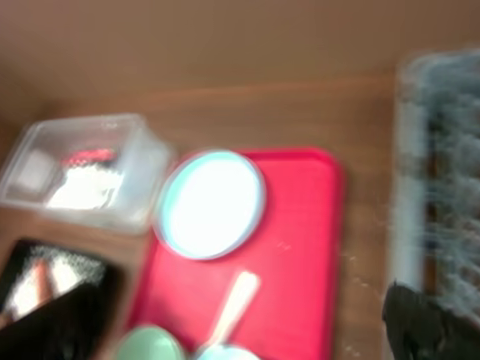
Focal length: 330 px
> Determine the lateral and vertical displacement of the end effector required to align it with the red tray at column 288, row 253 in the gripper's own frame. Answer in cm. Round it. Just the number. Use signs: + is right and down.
(6, 21)
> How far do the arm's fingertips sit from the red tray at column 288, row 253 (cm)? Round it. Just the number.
37
